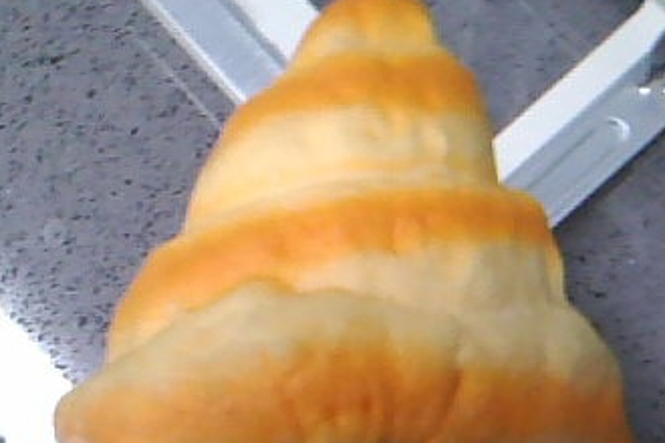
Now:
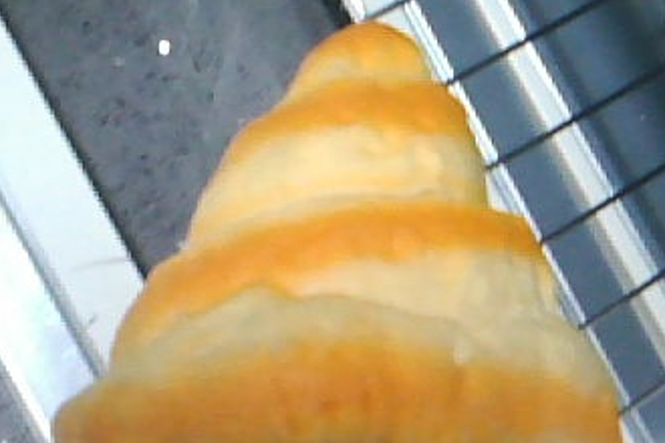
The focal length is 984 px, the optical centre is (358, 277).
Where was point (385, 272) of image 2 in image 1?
moved
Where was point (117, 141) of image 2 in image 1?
out of view
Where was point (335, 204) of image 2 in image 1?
moved
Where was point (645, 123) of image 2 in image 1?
out of view
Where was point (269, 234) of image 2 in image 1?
moved
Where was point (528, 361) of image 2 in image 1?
moved
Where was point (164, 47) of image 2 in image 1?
out of view
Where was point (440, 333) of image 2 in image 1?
moved
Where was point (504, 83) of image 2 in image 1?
out of view
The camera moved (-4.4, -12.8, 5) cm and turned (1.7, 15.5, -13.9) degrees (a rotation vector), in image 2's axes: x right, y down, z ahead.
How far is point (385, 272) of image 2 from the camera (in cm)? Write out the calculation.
In image 1: it moved, so can't triangulate
Depth by eye ≈ 11.8 cm
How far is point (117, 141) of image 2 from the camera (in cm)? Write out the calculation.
In image 1: out of view, so can't triangulate
Depth by eye ≈ 29.2 cm
